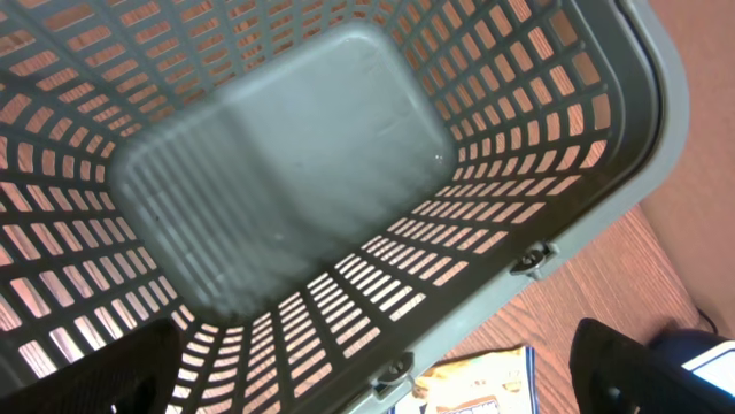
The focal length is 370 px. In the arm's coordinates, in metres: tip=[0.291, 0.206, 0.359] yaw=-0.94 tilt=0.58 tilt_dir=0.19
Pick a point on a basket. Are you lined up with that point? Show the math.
Basket: at (304, 173)
Going straight down, the gripper lands at: (288, 255)
Offset right in the image: about 0.018 m
Offset up in the image: about 0.094 m
Image right, in the arm's axes = (cos(yaw), sin(yaw)) = (cos(-0.94), sin(-0.94)) = (0.590, -0.808)
Image up, in the arm's axes = (-sin(yaw), cos(yaw)) = (0.808, 0.590)
Move = offset right * image right + offset up * image up = 0.018 * (0.590, -0.808) + 0.094 * (0.808, 0.590) = (0.087, 0.041) m
Goal = tip + move = (0.291, 0.206) + (0.087, 0.041) = (0.378, 0.247) m
Length of the move = sqrt(0.087^2 + 0.041^2) = 0.096 m
Lined up (within 0.02 m)? 0.096 >= 0.02, so no
